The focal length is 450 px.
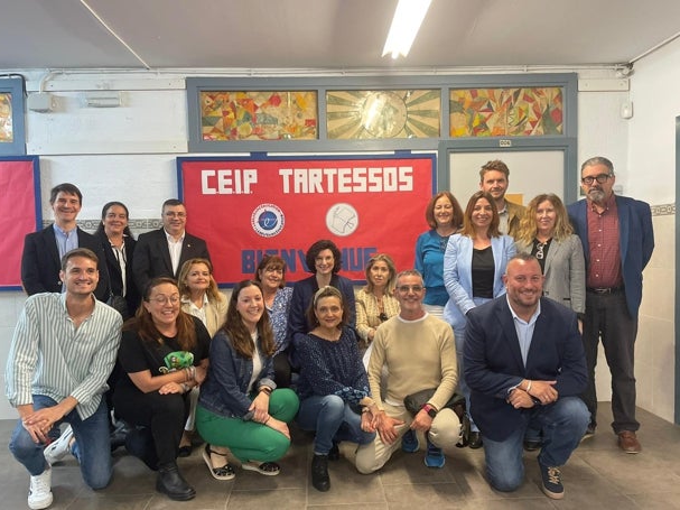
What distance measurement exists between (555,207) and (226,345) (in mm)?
2241

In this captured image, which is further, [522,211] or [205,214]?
[205,214]

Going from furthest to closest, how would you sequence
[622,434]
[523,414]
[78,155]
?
[78,155]
[622,434]
[523,414]

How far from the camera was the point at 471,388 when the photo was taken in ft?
8.33

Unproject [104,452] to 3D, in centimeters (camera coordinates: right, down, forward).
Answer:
(-135, 113, 257)

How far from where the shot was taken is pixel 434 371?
2747mm

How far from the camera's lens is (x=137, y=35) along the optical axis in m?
3.19

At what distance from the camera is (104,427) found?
8.47ft

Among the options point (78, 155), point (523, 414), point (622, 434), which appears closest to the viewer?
point (523, 414)

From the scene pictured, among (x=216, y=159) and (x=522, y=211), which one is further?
(x=216, y=159)

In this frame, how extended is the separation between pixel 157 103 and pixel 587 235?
353cm

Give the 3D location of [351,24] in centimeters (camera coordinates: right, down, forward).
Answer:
(8, -159, 309)

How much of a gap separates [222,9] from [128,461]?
2.97 meters

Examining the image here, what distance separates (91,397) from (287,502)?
1225 mm

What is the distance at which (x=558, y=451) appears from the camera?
244 centimetres

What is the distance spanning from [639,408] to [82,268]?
425 cm

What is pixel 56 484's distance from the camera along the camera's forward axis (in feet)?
8.56

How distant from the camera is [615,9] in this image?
297cm

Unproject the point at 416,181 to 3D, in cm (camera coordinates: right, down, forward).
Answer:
(67, -65, 393)

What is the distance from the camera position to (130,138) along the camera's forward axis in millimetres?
3822

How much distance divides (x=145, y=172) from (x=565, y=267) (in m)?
3.36

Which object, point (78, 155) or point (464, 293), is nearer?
point (464, 293)

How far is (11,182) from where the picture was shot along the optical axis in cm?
373
